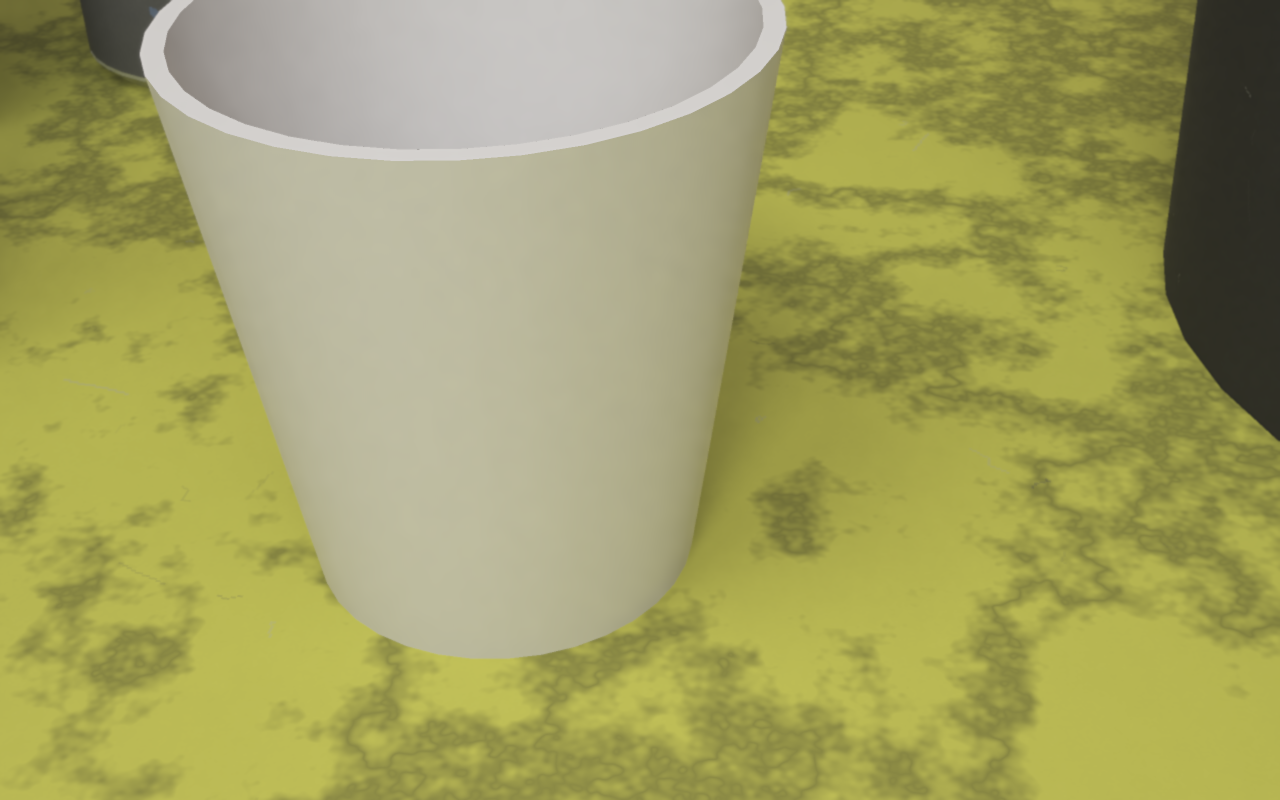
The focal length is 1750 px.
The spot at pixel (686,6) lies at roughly 259mm from the camera.
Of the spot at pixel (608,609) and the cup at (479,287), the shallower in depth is the cup at (479,287).
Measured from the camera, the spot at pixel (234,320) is 242mm away.
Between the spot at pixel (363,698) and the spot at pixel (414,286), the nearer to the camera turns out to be the spot at pixel (414,286).
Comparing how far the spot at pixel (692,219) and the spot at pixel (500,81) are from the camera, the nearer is the spot at pixel (692,219).
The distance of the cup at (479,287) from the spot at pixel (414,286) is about 8mm.
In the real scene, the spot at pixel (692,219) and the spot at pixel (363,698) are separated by 87mm, point to point.
